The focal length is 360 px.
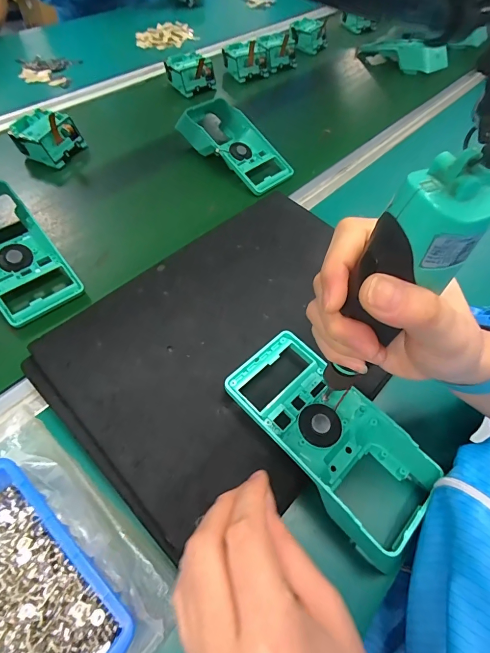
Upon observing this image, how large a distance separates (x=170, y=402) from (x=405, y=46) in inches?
34.24

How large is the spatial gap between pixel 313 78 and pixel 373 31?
305mm

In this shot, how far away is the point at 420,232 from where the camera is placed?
145 mm

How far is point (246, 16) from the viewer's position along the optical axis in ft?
3.116

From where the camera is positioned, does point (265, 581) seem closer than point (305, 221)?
Yes

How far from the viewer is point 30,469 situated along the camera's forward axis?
0.953 ft

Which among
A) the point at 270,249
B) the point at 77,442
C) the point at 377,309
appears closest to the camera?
the point at 377,309

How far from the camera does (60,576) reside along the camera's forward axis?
0.236 meters

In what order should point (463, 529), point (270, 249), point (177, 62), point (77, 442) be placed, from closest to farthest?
point (463, 529) → point (77, 442) → point (270, 249) → point (177, 62)

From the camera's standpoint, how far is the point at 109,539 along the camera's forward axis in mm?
270

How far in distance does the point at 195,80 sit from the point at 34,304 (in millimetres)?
524

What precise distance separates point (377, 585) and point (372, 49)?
1.005 meters

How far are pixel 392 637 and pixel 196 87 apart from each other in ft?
2.625

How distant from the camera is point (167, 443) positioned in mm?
291

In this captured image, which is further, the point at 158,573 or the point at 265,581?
the point at 158,573

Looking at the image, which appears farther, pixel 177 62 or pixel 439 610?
pixel 177 62

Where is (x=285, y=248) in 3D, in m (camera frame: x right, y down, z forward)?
(0.047, -0.090, 0.419)

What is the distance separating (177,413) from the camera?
30.4cm

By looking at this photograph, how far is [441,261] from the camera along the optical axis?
15.2 centimetres

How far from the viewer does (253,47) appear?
2.254 feet

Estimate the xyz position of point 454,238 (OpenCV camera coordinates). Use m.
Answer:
(0.083, -0.035, 0.142)

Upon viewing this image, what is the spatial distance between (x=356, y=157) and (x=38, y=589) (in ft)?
2.132

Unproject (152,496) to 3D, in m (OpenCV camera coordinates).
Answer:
(-0.068, 0.125, 0.269)
